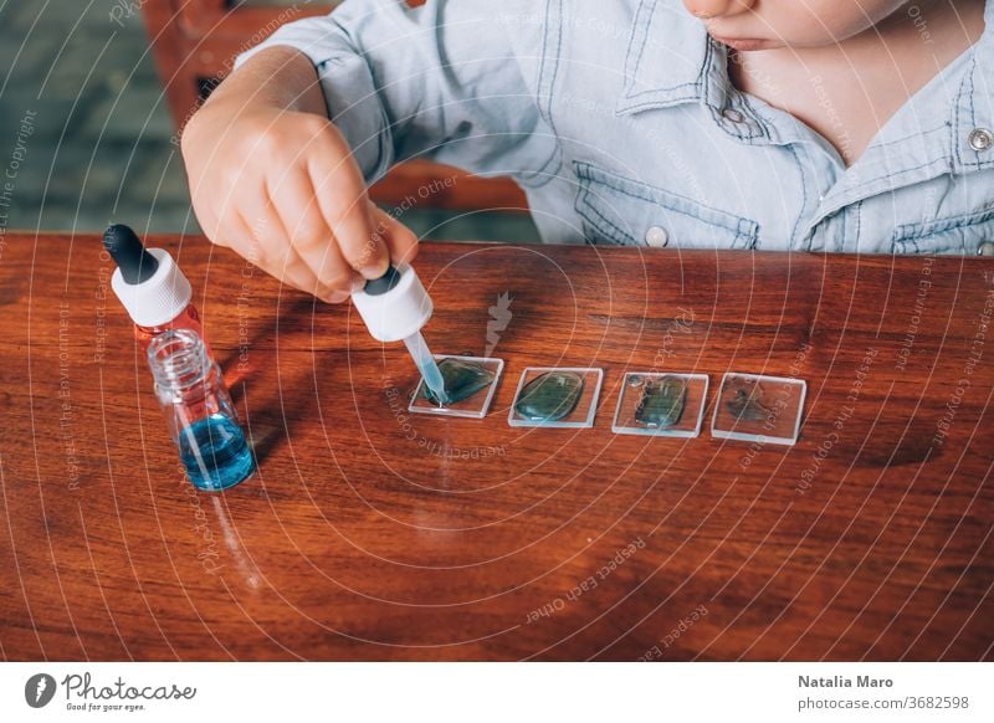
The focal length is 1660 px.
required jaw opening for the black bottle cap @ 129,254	11 mm
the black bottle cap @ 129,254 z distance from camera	574 mm
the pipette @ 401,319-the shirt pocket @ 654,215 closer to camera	The pipette
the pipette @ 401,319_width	23 mm
